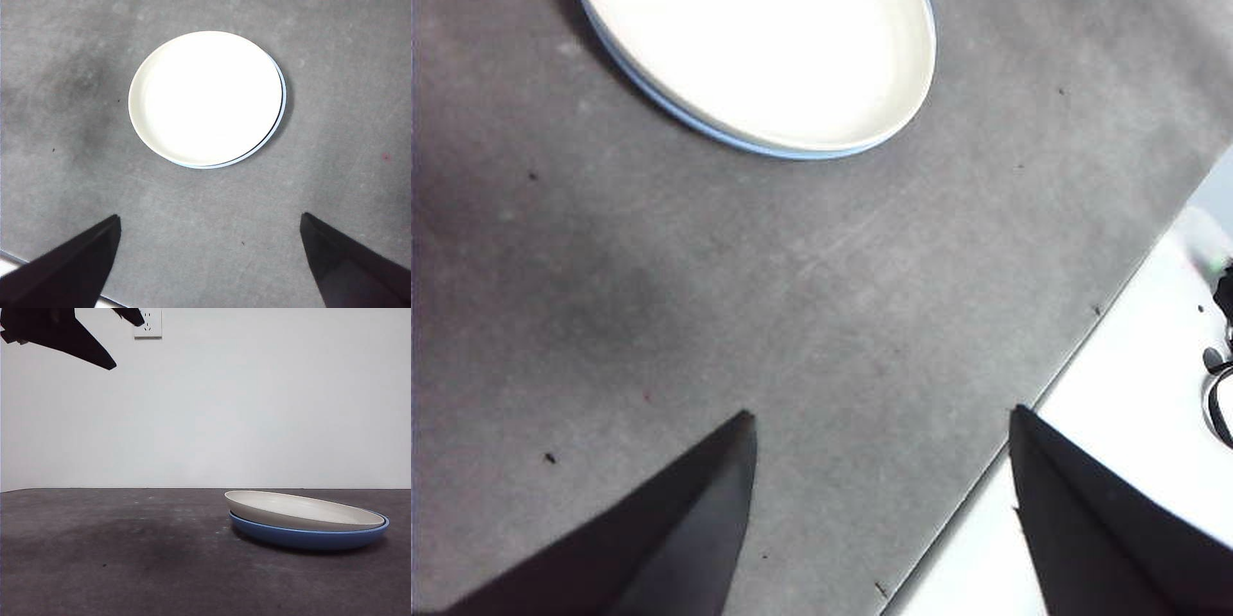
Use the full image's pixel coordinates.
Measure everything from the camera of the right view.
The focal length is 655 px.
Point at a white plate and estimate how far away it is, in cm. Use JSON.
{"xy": [760, 23], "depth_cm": 36.9}
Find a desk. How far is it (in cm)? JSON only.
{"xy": [847, 285], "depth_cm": 35.1}
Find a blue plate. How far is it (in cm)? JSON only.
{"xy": [688, 119], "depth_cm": 32.2}
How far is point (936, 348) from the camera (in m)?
0.365
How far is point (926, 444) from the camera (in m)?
0.345
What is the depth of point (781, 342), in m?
0.325
